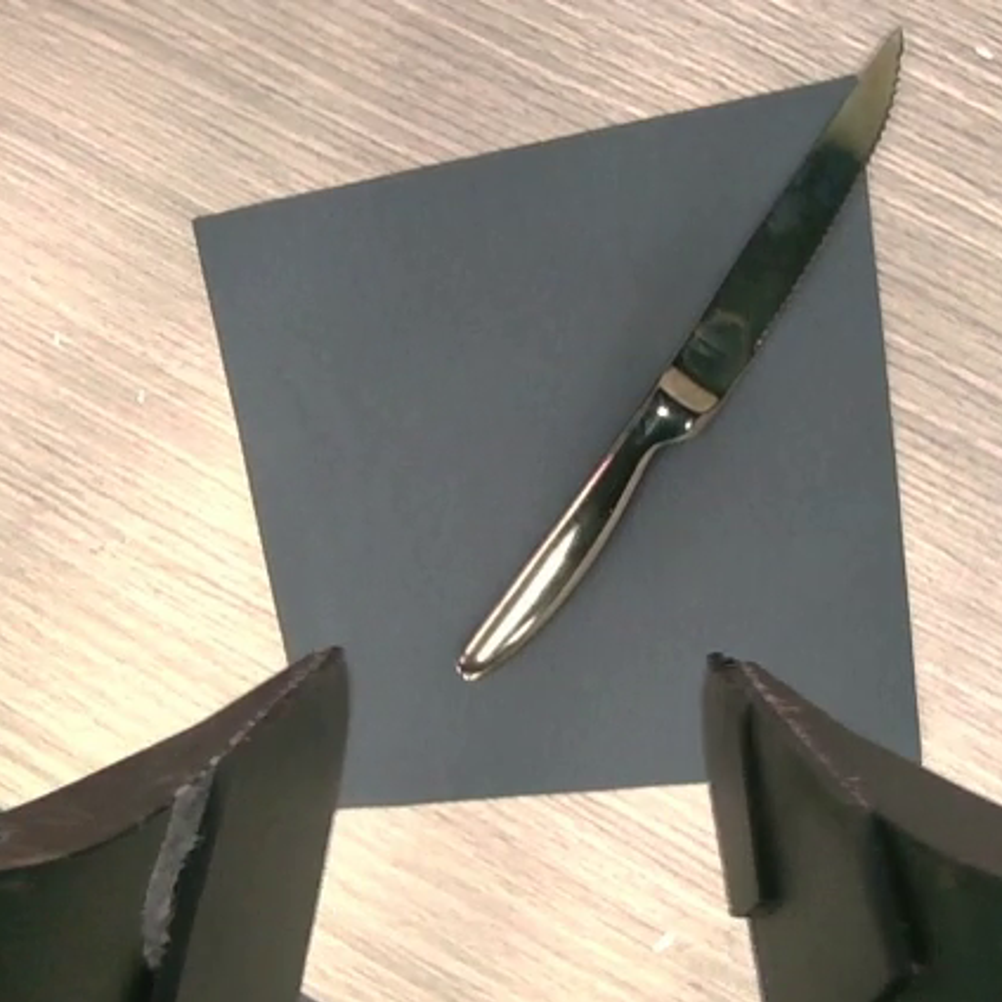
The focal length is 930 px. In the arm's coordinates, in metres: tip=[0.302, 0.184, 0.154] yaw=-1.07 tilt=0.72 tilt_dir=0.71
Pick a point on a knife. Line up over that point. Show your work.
Knife: at (686, 400)
Where the gripper would land: (617, 547)
Gap right in the picture: about 0.020 m
Gap up in the picture: about 0.045 m
Picture right, in the arm's axes = (cos(yaw), sin(yaw)) = (cos(-1.07), sin(-1.07)) = (0.480, -0.877)
Picture up, in the arm's axes = (-sin(yaw), cos(yaw)) = (0.877, 0.480)
Move = gap right * picture right + gap up * picture up = 0.020 * (0.480, -0.877) + 0.045 * (0.877, 0.480) = (0.049, 0.004) m
Goal = tip + move = (0.302, 0.184) + (0.049, 0.004) = (0.351, 0.188) m
Length of the move = sqrt(0.049^2 + 0.004^2) = 0.049 m
Lined up before the move (within 0.02 m)? 0.049 >= 0.02, so no
